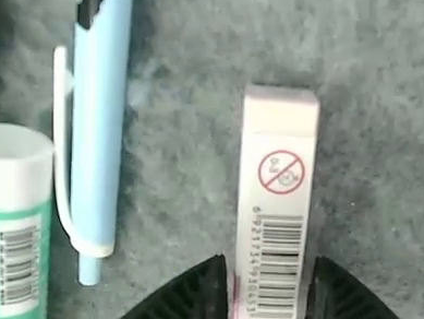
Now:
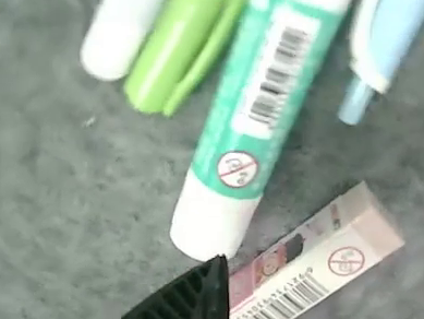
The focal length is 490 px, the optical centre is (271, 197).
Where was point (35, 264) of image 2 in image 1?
out of view
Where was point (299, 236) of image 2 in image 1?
out of view
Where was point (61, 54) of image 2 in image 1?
out of view
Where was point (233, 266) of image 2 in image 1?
out of view
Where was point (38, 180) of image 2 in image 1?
out of view
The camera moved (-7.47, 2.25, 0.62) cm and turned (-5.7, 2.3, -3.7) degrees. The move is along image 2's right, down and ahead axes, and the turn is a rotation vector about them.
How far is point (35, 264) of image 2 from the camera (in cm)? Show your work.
In image 1: out of view, so can't triangulate
Depth by eye ≈ 15.3 cm
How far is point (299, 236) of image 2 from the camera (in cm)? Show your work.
In image 1: out of view, so can't triangulate
Depth by eye ≈ 13.9 cm
